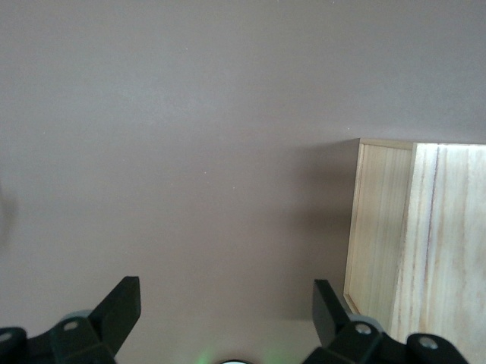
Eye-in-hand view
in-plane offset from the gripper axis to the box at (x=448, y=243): right by 0.288 meters, then down by 0.038 meters
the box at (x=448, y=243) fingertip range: 0.373 meters
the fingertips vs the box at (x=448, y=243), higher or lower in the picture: lower
